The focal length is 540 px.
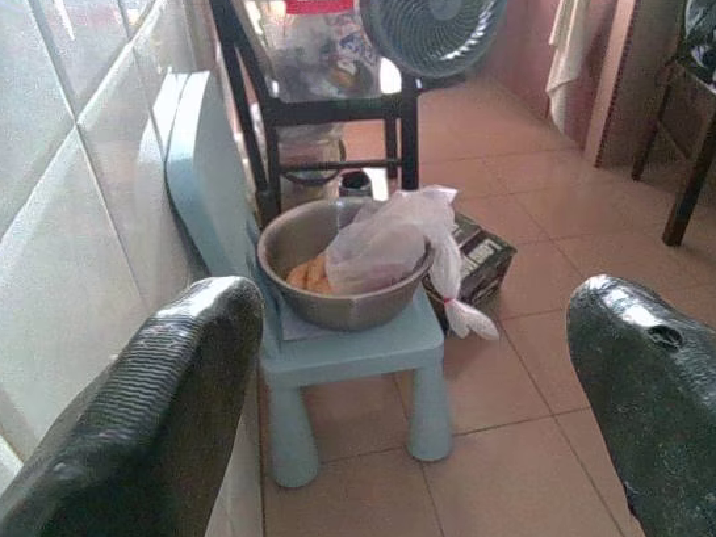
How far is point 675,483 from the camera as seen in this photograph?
0.07 meters

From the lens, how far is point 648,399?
0.233 feet

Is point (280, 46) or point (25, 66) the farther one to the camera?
point (280, 46)

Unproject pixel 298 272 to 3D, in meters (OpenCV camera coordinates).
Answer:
(-0.096, 0.007, 0.892)

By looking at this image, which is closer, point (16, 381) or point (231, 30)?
point (16, 381)

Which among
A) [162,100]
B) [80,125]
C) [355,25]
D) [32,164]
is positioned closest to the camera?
[32,164]

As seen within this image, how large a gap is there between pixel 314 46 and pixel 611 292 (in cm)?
115.1

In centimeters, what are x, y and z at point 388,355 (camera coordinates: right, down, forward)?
(4.5, 12.8, 79.2)

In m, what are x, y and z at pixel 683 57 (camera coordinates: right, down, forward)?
(0.849, -0.551, 1.357)

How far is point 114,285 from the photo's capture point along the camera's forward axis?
339 mm

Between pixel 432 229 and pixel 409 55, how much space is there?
292mm

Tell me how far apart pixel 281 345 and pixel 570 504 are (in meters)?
0.53

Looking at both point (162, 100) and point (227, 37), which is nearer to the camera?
point (162, 100)

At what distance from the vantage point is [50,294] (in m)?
0.26

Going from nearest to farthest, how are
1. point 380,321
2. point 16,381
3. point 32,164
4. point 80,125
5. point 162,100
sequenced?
point 16,381 < point 32,164 < point 80,125 < point 162,100 < point 380,321

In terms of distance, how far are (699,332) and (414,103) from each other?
1.04 meters

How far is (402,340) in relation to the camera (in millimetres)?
806

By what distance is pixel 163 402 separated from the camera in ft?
0.20

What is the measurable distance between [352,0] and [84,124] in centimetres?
86.4

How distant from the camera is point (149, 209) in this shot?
453 mm

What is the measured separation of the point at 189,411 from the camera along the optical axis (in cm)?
6.7

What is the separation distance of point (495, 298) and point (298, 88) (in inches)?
25.52

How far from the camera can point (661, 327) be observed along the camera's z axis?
0.07 m
